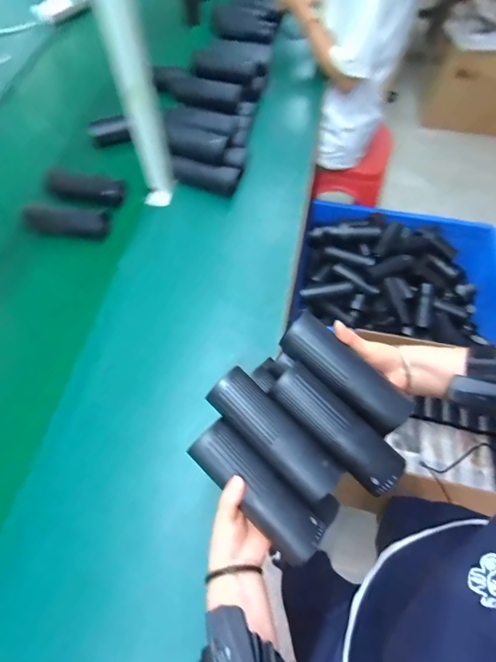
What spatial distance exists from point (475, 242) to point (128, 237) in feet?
4.24

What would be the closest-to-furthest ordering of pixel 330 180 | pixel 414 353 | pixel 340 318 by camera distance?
pixel 414 353 → pixel 340 318 → pixel 330 180

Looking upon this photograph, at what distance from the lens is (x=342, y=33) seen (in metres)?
0.96

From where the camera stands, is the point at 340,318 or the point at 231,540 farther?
the point at 340,318

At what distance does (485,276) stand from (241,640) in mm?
1506

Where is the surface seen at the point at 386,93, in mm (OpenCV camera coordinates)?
(819, -1401, 2065)

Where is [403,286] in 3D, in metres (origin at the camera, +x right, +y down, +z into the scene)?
(0.525, -0.150, 1.180)

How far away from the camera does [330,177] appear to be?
49.39 inches

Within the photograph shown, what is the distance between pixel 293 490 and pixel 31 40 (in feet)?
4.52

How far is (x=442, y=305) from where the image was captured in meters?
1.21

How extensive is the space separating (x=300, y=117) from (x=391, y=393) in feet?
3.22

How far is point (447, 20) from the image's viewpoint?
2.03 metres

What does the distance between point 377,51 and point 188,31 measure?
672 mm

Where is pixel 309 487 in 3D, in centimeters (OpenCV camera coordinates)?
(6.5, 16.7, 37.3)

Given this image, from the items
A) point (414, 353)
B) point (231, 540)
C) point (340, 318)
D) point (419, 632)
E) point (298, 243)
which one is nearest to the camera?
point (419, 632)

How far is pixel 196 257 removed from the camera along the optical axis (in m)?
0.93

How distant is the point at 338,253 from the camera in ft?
3.85

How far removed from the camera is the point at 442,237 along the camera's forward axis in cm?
130.3

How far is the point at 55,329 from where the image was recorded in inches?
35.89

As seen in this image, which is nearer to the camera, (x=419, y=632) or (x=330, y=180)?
(x=419, y=632)

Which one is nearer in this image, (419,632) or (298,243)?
(419,632)

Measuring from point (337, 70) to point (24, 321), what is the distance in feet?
3.45

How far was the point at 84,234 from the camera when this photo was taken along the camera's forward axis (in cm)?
74.6
